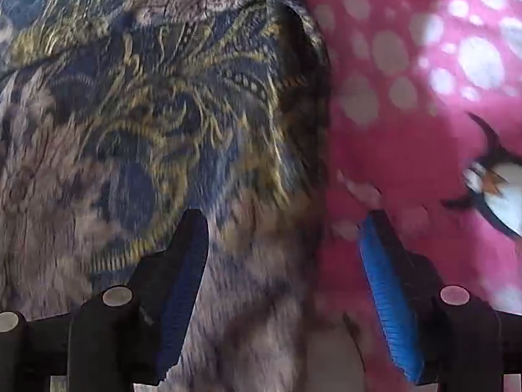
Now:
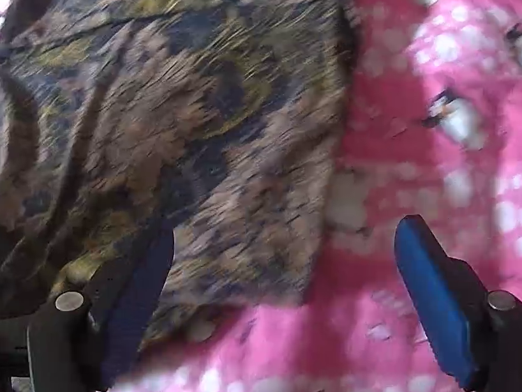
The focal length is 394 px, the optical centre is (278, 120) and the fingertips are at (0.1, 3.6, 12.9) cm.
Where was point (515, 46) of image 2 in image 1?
out of view
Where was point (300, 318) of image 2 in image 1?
out of view
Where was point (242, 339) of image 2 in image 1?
out of view
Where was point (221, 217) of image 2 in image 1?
out of view
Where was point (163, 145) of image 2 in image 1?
[63, 277]
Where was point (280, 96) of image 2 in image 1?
[207, 194]
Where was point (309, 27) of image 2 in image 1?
[241, 55]
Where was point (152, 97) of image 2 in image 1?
[44, 194]
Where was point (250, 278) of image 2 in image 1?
out of view
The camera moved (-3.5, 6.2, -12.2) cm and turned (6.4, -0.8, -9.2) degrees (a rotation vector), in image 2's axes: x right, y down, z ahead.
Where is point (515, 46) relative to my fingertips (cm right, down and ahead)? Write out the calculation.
Same point in image 1: out of view, so can't triangulate
Estimated depth: about 27.9 cm
Right of the camera: about 19.6 cm
Down from the camera: about -6.2 cm
From the fingertips = (right, down, depth) - fingertips = (19.6, -6.2, 27.9) - (0.1, 3.6, 12.9) = (19.5, -9.8, 15.0) cm
If I closed now, would that point be between the fingertips? no
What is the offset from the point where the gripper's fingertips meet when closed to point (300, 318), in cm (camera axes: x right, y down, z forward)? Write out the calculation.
Same point in image 1: out of view, so can't triangulate
Estimated depth: about 20.1 cm
Right of the camera: about 1.3 cm
Down from the camera: about 11.1 cm
From the fingertips = (right, down, depth) - fingertips = (1.3, 11.1, 20.1) - (0.1, 3.6, 12.9) = (1.2, 7.5, 7.2) cm
If I closed now, would that point be between the fingertips? no
